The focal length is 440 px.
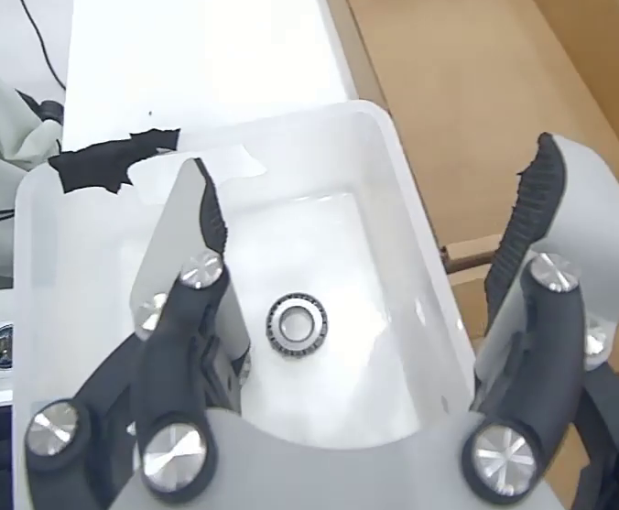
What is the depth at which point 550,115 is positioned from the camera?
323 millimetres

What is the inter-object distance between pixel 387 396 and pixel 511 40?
0.308 m

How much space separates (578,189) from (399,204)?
0.473 feet

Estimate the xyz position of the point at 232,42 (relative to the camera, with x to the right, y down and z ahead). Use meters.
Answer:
(-0.072, -0.184, 0.361)

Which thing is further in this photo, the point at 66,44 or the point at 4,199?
the point at 66,44

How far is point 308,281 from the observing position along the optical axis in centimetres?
30.7

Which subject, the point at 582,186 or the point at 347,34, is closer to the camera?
the point at 582,186

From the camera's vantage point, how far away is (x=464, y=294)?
0.240 m

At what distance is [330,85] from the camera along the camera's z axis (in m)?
0.346

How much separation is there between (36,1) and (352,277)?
1.283m

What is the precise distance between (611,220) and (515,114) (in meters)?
0.281

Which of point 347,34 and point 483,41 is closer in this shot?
point 347,34

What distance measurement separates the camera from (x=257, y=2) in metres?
0.372

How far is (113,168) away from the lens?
0.782 ft

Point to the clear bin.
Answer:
(336,231)

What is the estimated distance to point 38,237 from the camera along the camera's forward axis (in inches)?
9.26

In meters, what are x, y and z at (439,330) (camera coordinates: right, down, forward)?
(0.060, 0.035, 0.216)

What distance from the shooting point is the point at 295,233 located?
0.315 meters
